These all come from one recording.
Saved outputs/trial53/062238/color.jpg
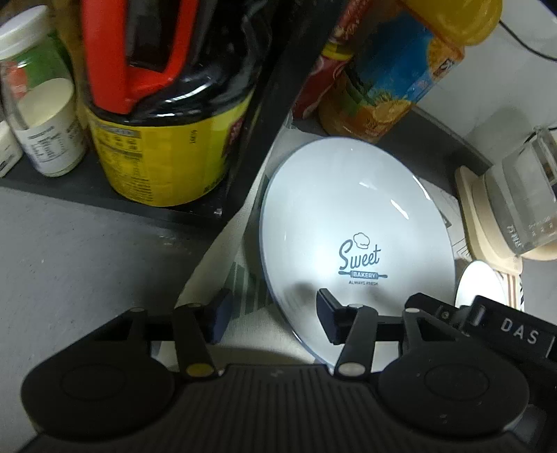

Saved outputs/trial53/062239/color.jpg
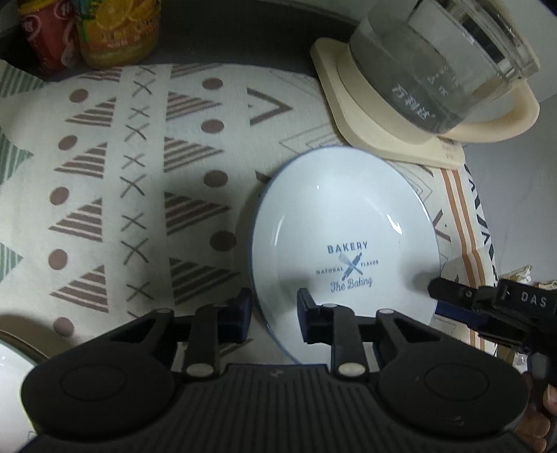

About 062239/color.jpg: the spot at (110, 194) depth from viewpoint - 15.5 centimetres
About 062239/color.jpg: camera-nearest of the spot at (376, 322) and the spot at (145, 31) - the spot at (376, 322)
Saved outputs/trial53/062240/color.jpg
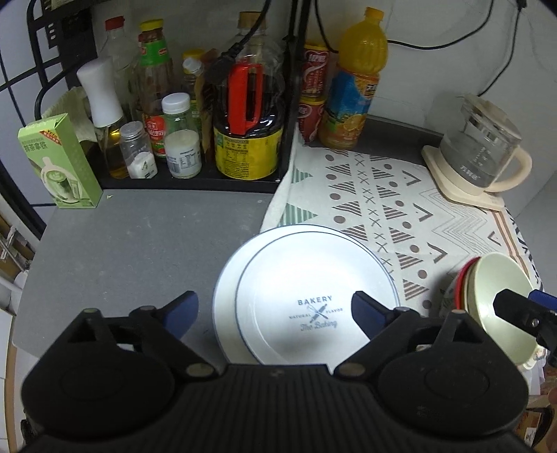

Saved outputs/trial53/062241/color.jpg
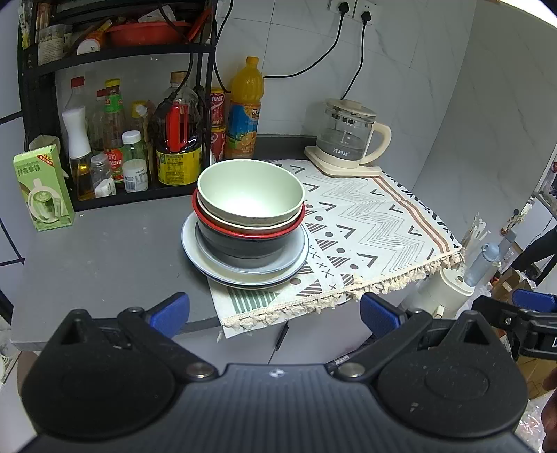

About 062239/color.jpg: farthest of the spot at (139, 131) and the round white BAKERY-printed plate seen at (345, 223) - the round white BAKERY-printed plate seen at (345, 223)
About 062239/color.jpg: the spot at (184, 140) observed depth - 18.3 centimetres
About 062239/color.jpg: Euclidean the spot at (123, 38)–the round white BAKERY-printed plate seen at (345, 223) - 25.5 centimetres
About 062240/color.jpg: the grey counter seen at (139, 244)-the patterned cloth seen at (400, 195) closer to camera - the grey counter
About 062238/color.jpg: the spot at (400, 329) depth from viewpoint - 8.8 centimetres
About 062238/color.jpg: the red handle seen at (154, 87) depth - 8.7 centimetres
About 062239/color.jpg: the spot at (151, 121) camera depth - 17.6 centimetres
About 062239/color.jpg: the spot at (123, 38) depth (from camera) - 14.4 centimetres
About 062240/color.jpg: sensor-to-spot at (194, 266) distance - 32.7 centimetres
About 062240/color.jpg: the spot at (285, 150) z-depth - 34.3 centimetres
